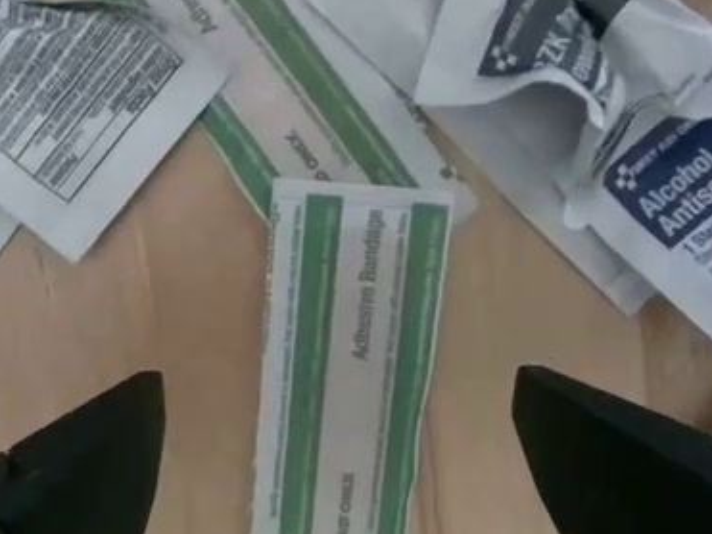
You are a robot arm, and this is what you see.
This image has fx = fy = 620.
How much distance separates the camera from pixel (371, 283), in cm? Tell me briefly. Looking through the camera, pixel (371, 283) is about 11.6 centimetres away.
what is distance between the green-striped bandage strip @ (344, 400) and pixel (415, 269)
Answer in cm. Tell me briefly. Measured in 3D, the distance from the green-striped bandage strip @ (344, 400) to pixel (415, 269) is 2.8 centimetres.
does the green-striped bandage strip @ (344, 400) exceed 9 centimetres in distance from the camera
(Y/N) Y
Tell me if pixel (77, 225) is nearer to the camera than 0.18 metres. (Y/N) Y
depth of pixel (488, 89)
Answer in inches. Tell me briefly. In camera coordinates, pixel (488, 89) has a depth of 4.2 inches.
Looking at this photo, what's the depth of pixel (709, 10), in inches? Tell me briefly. Pixel (709, 10) is at a depth of 4.6 inches.
